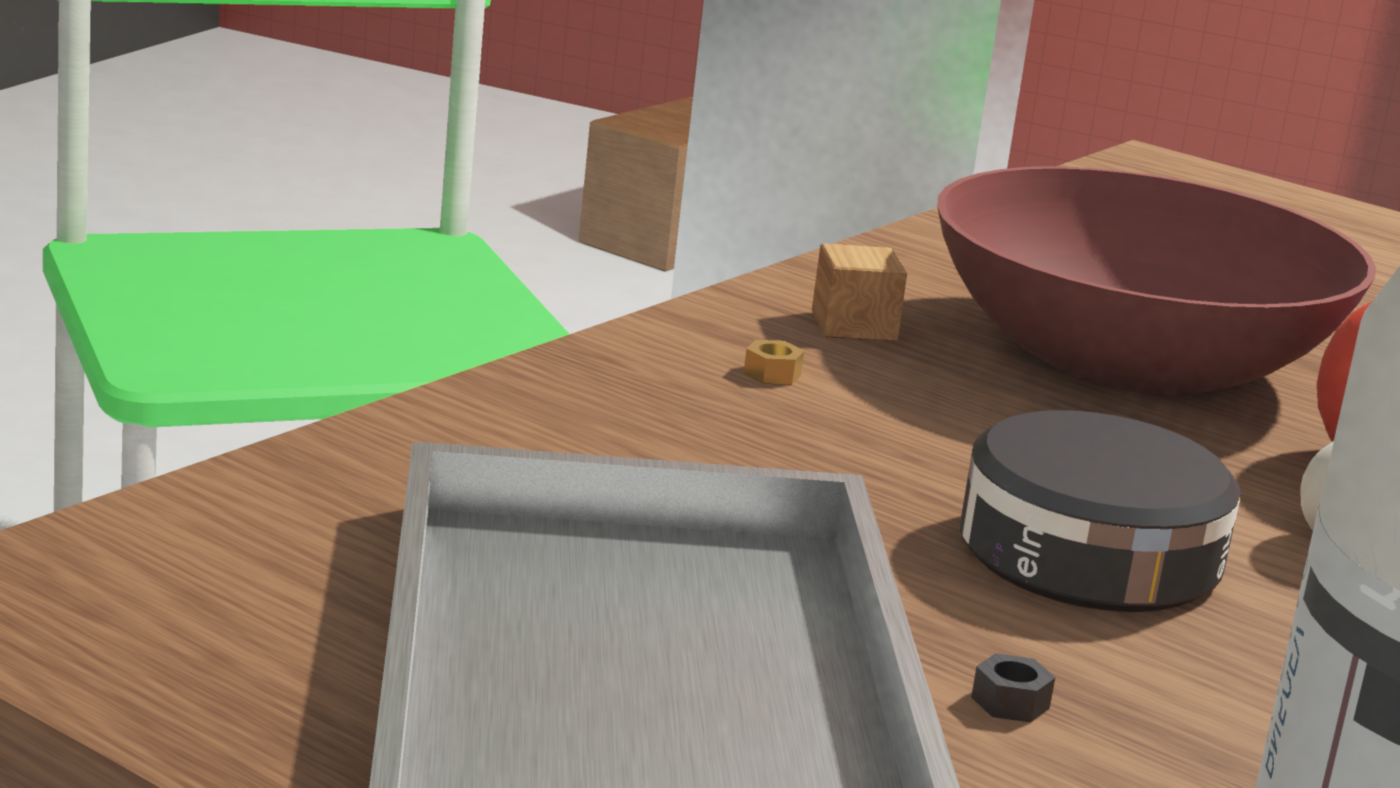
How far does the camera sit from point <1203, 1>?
418.0 cm
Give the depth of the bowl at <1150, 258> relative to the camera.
100.0 cm
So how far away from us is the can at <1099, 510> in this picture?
71.6 cm
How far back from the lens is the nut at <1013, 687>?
65.4 cm
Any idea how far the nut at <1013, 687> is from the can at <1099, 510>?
8.5 cm
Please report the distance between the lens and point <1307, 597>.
42.7 cm
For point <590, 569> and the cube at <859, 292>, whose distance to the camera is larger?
the cube at <859, 292>
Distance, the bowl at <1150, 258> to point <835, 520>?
30.8 cm
